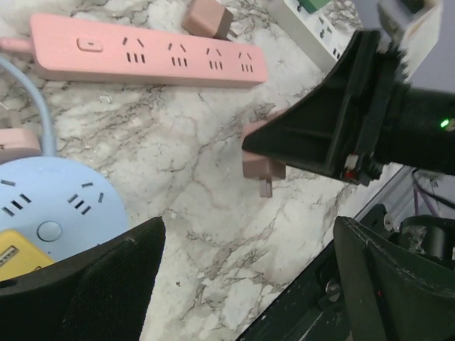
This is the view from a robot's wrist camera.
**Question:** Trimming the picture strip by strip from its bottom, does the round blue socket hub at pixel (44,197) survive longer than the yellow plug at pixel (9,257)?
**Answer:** yes

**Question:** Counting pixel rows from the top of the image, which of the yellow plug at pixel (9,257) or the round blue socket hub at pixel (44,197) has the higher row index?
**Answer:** the yellow plug

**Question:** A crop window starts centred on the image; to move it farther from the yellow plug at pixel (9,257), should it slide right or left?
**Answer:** right

